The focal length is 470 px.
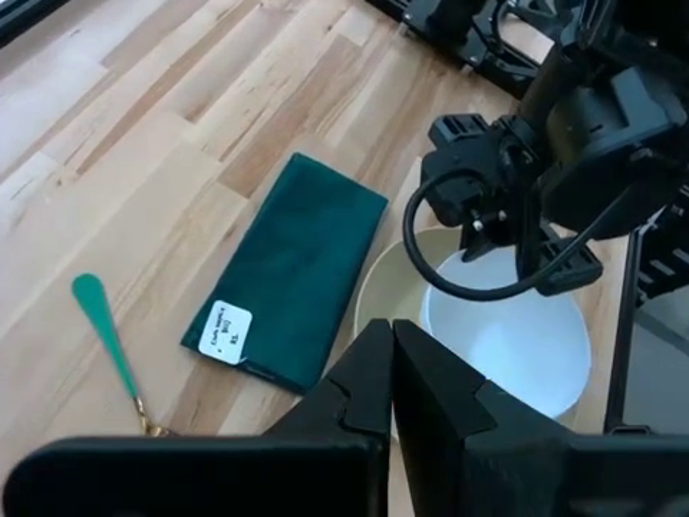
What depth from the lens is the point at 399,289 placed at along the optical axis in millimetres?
469

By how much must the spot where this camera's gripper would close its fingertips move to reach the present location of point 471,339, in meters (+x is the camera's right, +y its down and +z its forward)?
(0.116, 0.062, 0.360)

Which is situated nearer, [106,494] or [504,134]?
[106,494]

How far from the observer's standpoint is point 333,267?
461 millimetres

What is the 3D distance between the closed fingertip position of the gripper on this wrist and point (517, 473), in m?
0.064

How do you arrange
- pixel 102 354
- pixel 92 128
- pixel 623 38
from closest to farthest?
1. pixel 623 38
2. pixel 102 354
3. pixel 92 128

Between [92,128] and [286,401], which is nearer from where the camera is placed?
[286,401]

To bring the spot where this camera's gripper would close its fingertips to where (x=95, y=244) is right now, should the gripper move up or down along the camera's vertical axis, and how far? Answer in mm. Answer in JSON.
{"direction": "up", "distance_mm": 32}

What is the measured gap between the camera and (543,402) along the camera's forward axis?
1.373 feet

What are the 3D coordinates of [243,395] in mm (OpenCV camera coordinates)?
(-85, 116, 394)

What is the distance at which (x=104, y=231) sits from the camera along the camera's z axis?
16.31 inches

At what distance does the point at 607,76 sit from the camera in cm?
25.3

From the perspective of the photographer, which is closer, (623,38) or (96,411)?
(623,38)

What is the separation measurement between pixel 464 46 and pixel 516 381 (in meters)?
0.469

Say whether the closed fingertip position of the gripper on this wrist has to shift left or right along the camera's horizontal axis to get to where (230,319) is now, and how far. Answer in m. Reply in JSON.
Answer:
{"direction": "left", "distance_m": 0.111}

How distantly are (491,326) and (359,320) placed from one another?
0.149 m

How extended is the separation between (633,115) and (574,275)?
0.405 feet

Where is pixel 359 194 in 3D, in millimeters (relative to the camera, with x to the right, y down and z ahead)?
(17, -69, 508)

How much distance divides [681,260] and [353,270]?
633 millimetres

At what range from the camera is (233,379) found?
0.396 meters

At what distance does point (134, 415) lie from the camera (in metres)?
0.362

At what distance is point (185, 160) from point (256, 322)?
18.3 cm

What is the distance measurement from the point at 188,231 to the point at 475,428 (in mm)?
415

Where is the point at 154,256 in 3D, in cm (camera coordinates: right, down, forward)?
(-17.0, -0.2, 41.9)

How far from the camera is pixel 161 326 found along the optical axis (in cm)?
39.6

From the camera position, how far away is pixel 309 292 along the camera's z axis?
0.442 meters

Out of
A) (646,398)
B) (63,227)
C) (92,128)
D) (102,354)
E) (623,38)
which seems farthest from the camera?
(646,398)
